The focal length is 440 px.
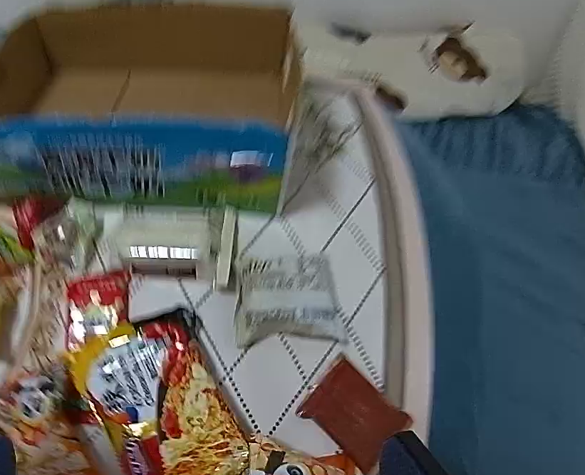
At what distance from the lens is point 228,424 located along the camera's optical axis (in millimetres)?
266

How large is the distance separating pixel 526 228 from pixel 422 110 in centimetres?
36.4

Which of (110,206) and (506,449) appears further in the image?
(506,449)

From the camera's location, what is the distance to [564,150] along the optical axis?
98.7cm

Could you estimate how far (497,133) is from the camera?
102.3 cm

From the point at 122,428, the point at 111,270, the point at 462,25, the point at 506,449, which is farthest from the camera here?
the point at 462,25

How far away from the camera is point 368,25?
1140mm

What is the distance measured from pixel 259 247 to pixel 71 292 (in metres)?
0.151

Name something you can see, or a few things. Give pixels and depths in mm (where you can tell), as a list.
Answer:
- open cardboard box (122, 138)
- yellow-red noodle packet (165, 430): 258 mm

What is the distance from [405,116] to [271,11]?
0.661 m

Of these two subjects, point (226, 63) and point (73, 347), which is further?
point (226, 63)

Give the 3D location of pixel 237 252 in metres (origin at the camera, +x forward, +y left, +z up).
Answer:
(0.345, 0.043, -0.012)

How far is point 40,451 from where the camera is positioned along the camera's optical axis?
0.770 ft

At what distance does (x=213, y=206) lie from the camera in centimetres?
35.9

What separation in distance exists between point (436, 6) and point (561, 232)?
67.2cm

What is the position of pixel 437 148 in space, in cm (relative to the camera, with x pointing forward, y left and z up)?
(98.6, -34.5, 21.4)

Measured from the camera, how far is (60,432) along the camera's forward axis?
24.5cm

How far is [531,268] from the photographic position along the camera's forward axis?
31.08 inches
